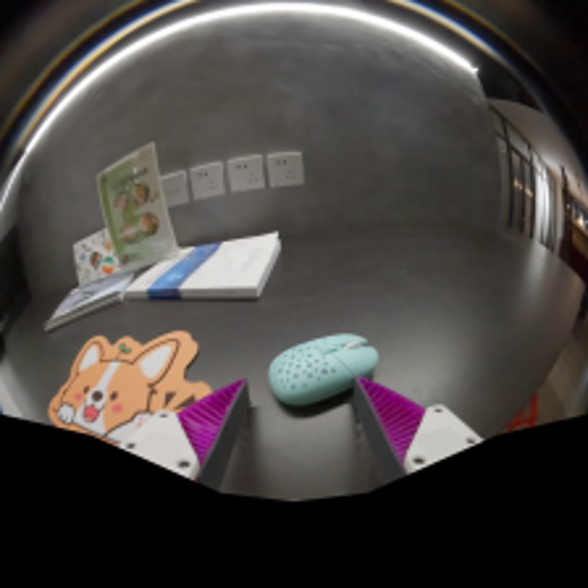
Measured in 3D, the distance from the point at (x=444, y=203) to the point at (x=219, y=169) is 725mm.
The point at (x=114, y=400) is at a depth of 174mm.
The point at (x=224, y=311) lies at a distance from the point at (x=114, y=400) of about 212mm.
